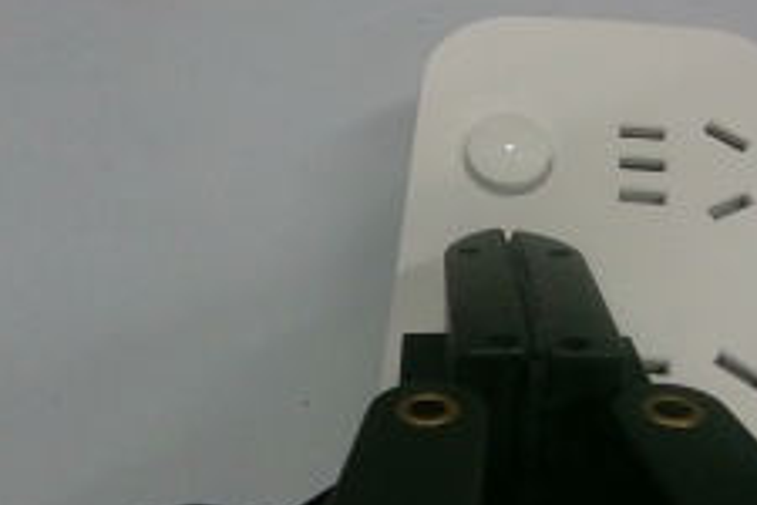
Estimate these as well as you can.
what depth is the round button seen at 509,143 at
Give it in millimetres. No need to be exact. -> 126 mm.
How wide is the round button seen at 509,143, for grasping purposes? Give it in millimetres. No need to be exact. -> 14 mm.
What's the distance from my viewpoint to the white power strip seen at 607,139? Give it in millimetres. No need to be exact. -> 128 mm.
